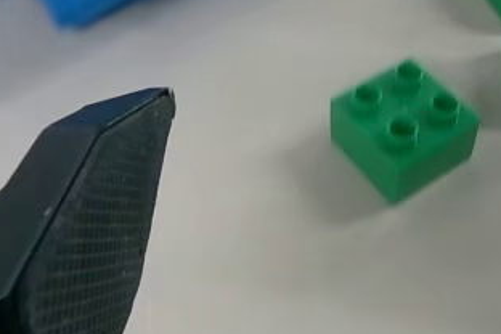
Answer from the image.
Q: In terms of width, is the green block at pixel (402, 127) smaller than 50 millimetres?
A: Yes.
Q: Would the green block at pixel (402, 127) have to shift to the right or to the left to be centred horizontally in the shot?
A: left
